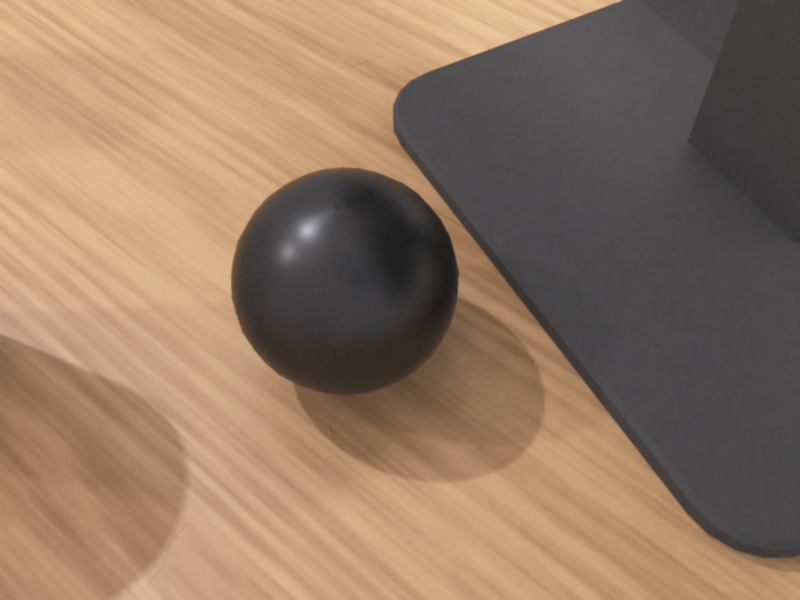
Looking at this photo, what's the depth of point [777, 147]? (in centimeters) Tell me briefly.
28.7 centimetres from the camera.

Compute the depth of the ball @ [344, 281] in camera coordinates. (in centimeters) Tell me briefly.
22.5 centimetres from the camera.

need distance the ball @ [344, 281] to point [181, 572]
(in centimeters) Tell me briefly.
Just about 9.4 centimetres.

I want to know how far point [181, 572] is from the camera. (in centimeters) Tell me briefly.
Maybe 24.2 centimetres.

Looking at this photo, is point [614, 365] farther from the camera than point [592, 67]?
nope

Find the distance between point [650, 86] and the camera. (in centimeters) Tell me briefly.
It's roughly 34.3 centimetres from the lens.

the depth at point [278, 385]? (in centimeters) Tell me briefly.
Close to 27.6 centimetres.

